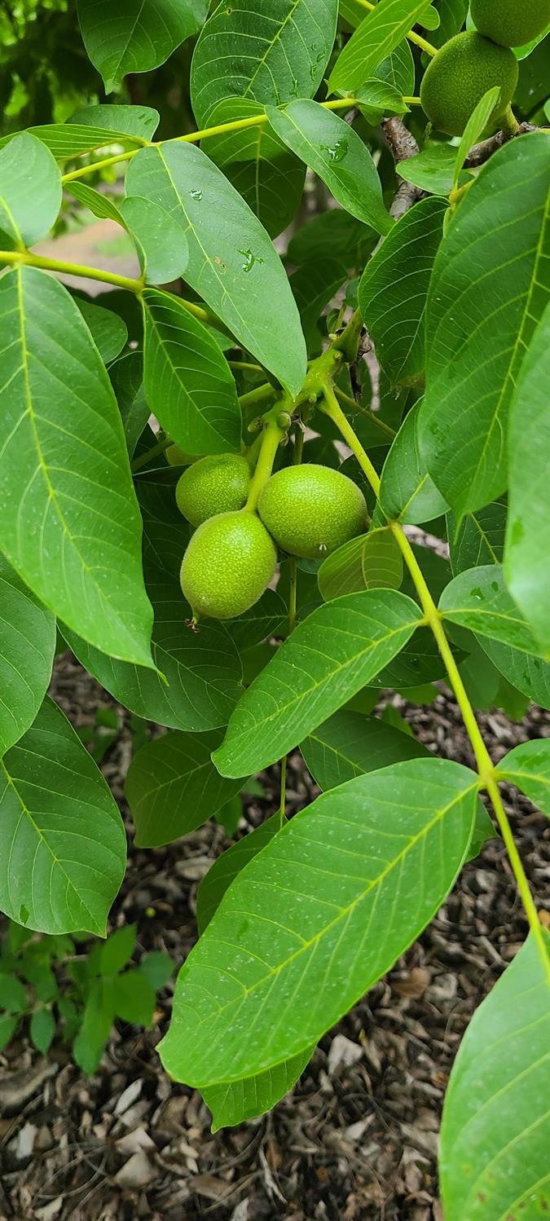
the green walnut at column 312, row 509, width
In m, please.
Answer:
The physical width of the green walnut at column 312, row 509 comes out to 0.036 metres.
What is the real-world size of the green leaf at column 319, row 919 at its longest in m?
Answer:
The longest side of the green leaf at column 319, row 919 is approximately 0.126 metres.
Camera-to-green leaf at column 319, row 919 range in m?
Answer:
Looking through the camera, the green leaf at column 319, row 919 is about 0.337 metres away.
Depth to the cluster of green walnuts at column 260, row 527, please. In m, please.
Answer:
The camera sees the cluster of green walnuts at column 260, row 527 at a depth of 0.448 metres.
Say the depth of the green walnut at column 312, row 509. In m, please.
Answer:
In camera coordinates, the green walnut at column 312, row 509 has a depth of 0.441 metres.
